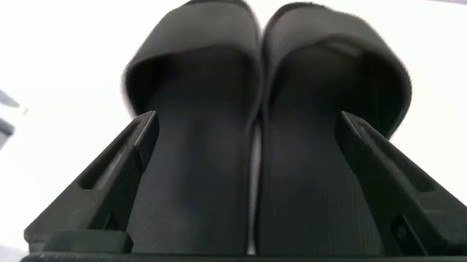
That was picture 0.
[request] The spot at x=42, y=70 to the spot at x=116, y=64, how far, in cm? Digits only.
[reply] 6.0
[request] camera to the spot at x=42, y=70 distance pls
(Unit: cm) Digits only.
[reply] 19.1
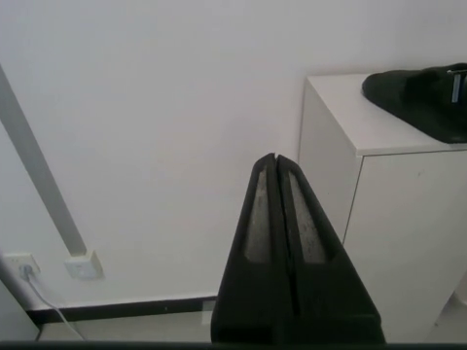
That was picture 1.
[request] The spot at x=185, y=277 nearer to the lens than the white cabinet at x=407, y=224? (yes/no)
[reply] No
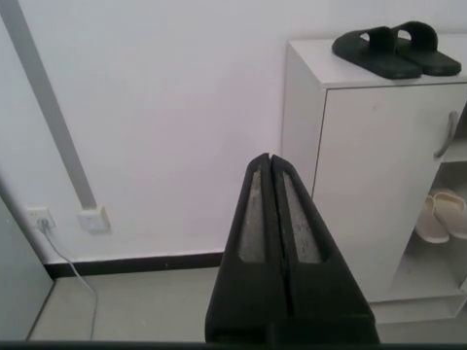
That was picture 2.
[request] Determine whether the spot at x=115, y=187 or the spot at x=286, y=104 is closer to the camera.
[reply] spot at x=286, y=104
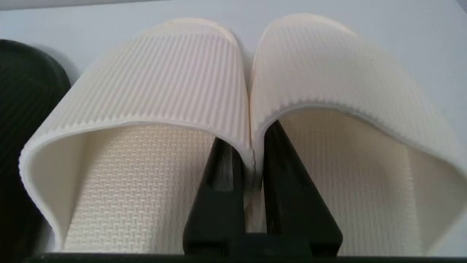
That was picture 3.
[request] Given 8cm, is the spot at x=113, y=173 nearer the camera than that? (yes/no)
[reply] No
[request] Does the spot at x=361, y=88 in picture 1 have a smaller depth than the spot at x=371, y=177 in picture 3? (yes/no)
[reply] No
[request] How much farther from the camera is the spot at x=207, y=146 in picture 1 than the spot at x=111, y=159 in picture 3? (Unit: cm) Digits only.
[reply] 43.6
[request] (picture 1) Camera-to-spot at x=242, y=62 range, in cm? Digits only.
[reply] 49.8
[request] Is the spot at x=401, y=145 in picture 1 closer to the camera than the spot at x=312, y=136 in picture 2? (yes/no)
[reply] Yes
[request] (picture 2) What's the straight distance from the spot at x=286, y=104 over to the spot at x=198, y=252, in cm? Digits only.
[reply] 48.8
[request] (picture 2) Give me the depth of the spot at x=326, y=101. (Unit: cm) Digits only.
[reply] 41.5
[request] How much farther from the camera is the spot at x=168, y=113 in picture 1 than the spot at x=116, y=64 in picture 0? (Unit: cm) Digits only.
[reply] 34.4
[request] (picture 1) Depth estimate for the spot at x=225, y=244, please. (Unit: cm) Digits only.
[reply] 71.3
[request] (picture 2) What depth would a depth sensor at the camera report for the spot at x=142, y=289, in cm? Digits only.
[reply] 88.0
